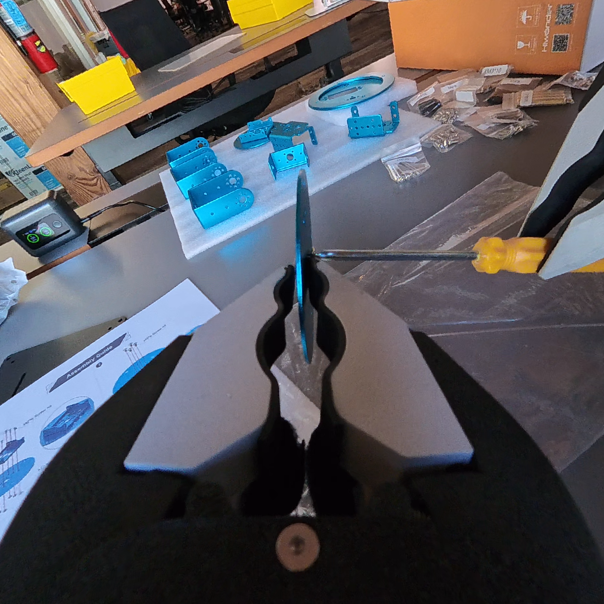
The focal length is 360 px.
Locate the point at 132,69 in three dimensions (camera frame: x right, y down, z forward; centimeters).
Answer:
(-85.5, -117.5, 179.8)

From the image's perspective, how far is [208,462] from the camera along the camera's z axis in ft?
0.212

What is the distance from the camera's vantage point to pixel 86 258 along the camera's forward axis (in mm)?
444

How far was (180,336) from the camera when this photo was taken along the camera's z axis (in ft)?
0.311

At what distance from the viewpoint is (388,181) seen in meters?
0.347

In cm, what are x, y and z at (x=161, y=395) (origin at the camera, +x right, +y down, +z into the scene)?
(-3.0, 2.0, 7.8)

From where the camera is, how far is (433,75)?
19.76 inches

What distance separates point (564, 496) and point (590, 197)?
10.38 inches

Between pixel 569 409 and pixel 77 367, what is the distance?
34.1 centimetres

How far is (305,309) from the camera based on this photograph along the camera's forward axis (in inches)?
5.19

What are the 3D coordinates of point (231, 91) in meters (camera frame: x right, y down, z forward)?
(-0.227, -0.684, 1.155)

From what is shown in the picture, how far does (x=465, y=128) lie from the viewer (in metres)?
0.368

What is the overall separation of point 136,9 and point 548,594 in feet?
8.164

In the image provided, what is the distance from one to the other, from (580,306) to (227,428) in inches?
8.35

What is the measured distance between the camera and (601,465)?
147 millimetres

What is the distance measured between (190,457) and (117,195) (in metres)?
0.612

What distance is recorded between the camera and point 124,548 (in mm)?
50

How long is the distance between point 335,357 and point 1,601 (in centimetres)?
7.3
